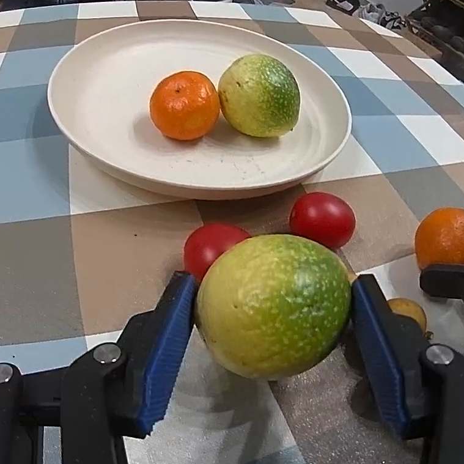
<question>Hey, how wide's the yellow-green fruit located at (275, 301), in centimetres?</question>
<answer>4.8</answer>
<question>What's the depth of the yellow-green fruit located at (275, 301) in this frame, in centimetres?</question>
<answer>10.1</answer>
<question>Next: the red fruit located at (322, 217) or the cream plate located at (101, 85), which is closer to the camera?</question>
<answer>red fruit</answer>
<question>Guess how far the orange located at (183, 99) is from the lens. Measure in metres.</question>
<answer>0.201</answer>
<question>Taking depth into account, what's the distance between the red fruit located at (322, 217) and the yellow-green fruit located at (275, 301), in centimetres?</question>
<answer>7.8</answer>
